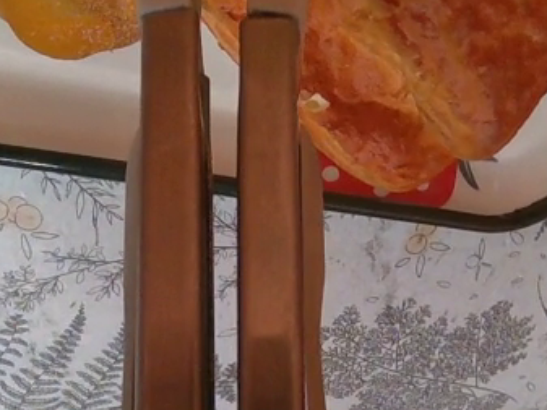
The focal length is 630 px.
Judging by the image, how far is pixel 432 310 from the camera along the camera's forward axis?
10.97 inches

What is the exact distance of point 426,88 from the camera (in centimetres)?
17.8

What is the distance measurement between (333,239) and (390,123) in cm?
6.6

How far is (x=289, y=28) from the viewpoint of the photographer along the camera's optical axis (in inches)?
3.43

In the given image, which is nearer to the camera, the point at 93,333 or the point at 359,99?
the point at 359,99

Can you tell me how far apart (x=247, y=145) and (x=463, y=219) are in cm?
17.8

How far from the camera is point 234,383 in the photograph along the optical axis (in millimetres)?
259

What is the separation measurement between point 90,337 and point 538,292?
0.656 feet

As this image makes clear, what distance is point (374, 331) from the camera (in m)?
0.272

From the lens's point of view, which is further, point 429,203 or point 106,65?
point 429,203

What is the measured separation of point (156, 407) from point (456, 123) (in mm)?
134

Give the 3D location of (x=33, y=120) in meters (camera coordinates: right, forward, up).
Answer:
(-0.072, 0.186, 0.025)

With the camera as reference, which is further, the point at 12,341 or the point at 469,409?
the point at 469,409

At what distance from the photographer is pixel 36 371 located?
224 mm

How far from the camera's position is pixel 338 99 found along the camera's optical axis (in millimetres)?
187

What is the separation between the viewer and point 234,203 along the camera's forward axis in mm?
222

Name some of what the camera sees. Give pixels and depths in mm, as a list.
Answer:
- brown croissant (468, 0): 169 mm

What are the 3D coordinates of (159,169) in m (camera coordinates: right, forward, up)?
(-0.015, 0.081, 0.005)
